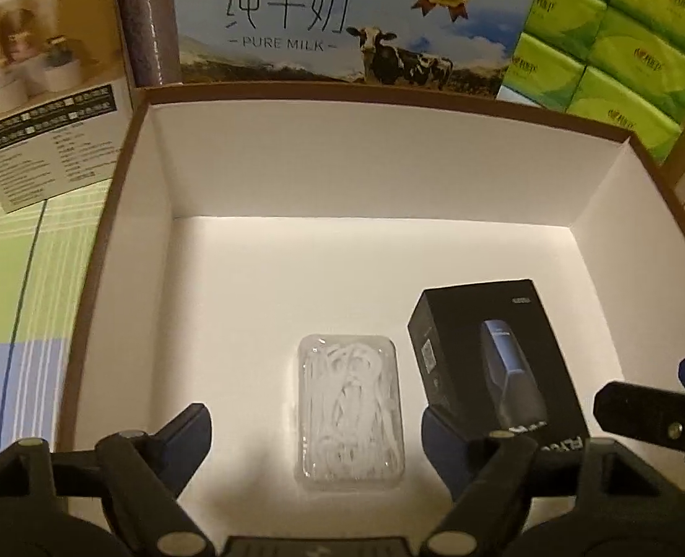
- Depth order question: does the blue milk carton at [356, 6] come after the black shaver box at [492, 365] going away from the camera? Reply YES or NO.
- YES.
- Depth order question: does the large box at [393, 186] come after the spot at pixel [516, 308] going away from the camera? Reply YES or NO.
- YES.
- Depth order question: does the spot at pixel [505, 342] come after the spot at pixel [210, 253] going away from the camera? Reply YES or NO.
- NO.
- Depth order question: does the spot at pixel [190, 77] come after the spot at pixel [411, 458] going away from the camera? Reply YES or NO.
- YES.
